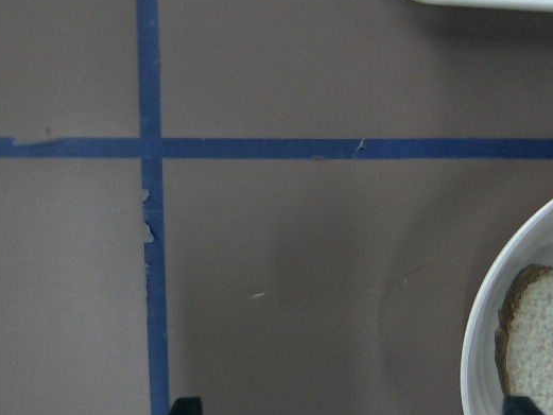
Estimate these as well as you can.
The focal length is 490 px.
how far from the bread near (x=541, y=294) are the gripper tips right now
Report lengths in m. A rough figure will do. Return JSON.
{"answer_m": 0.13}

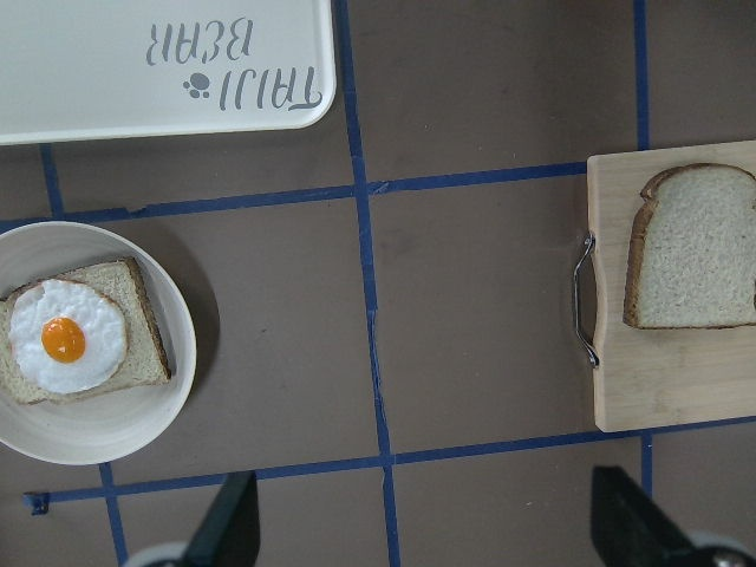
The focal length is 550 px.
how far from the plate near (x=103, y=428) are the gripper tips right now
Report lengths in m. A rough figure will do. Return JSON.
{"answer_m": 0.39}

